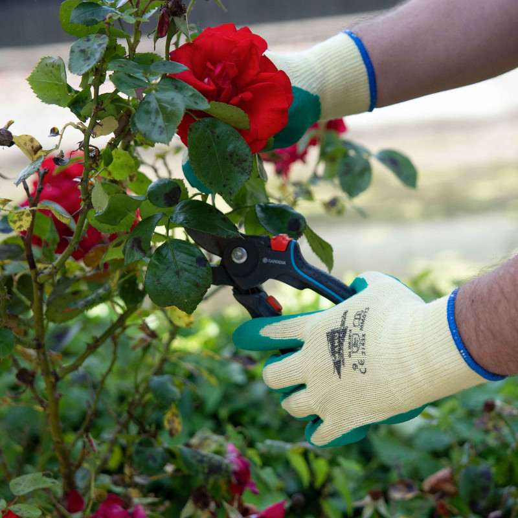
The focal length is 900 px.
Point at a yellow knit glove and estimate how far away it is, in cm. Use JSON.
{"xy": [364, 359], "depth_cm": 75.2}
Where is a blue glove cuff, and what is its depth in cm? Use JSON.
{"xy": [461, 344], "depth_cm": 71.1}
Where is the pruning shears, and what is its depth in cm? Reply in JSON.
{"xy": [263, 268], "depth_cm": 76.3}
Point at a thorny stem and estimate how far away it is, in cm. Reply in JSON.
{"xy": [41, 351], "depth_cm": 73.6}
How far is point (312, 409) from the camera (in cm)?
79.0
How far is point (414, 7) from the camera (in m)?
0.921
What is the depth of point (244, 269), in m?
0.759
